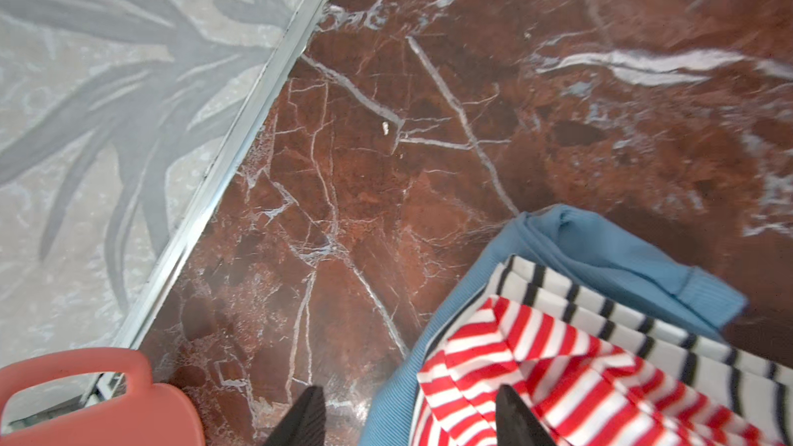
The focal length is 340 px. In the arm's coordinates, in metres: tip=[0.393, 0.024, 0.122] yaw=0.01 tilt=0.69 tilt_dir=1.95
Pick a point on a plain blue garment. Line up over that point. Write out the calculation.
Plain blue garment: at (562, 236)
Going straight down, the gripper lands at: (440, 362)
Offset right in the image ~ 0.059 m
Offset up in the image ~ 0.053 m
Image right, in the arm's axes = (cos(yaw), sin(yaw)) = (cos(0.01), sin(0.01)) = (1.000, 0.010)
Image up, in the arm's axes = (-sin(yaw), cos(yaw)) = (-0.010, 1.000)
Move = offset right * image right + offset up * image up = 0.059 * (1.000, 0.010) + 0.053 * (-0.010, 1.000) = (0.058, 0.054) m
Goal = tip + move = (0.393, 0.024) + (0.058, 0.054) = (0.451, 0.078) m
Distance to move = sqrt(0.058**2 + 0.054**2) = 0.079 m
Already lined up (within 0.02 m)? 0.079 >= 0.02, so no
